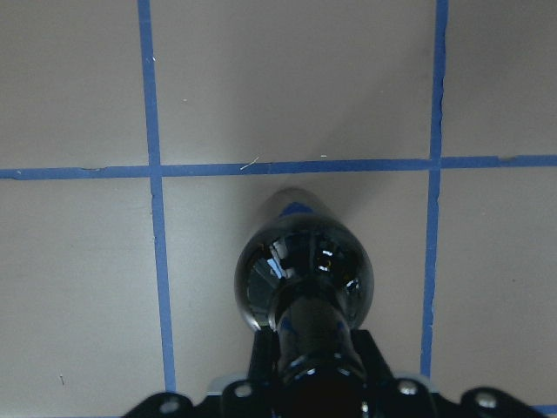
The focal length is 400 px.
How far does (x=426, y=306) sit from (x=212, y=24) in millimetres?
308

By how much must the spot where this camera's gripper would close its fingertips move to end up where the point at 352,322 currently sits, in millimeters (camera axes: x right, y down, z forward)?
(23, -2, 38)

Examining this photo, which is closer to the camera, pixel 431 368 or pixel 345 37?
pixel 345 37

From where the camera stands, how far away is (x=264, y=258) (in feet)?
0.659

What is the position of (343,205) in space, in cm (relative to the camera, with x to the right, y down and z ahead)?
(5.3, -0.2, 35.2)

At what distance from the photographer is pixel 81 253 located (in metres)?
0.360

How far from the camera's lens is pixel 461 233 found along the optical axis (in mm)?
356

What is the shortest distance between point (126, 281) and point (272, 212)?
14.7cm

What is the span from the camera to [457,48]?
33.0cm

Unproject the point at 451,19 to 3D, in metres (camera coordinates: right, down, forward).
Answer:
(0.137, -0.153, 0.326)

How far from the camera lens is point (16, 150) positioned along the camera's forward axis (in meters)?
0.345

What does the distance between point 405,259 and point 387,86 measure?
0.150m

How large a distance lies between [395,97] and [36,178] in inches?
12.41

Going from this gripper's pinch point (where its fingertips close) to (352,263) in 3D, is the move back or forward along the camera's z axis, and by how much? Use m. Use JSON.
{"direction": "forward", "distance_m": 0.041}

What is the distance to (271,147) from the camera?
0.344 meters

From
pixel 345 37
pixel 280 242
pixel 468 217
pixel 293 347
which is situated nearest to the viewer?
pixel 293 347

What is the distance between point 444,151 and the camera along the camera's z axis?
0.344 meters

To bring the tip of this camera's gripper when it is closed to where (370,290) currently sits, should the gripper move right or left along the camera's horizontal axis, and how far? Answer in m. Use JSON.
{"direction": "right", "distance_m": 0.035}

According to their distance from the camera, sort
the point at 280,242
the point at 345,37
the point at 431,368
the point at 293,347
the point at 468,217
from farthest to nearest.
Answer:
1. the point at 431,368
2. the point at 468,217
3. the point at 345,37
4. the point at 280,242
5. the point at 293,347

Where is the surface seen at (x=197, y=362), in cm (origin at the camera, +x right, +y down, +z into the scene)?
(-7.9, 14.5, 37.8)

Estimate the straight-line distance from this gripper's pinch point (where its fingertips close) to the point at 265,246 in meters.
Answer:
0.062

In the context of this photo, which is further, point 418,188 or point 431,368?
point 431,368

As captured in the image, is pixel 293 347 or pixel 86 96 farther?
pixel 86 96

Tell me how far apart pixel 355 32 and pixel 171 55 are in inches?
6.00

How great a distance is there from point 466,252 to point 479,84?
0.145 meters

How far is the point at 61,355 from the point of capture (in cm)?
37.7

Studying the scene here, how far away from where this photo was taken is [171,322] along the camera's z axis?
371mm
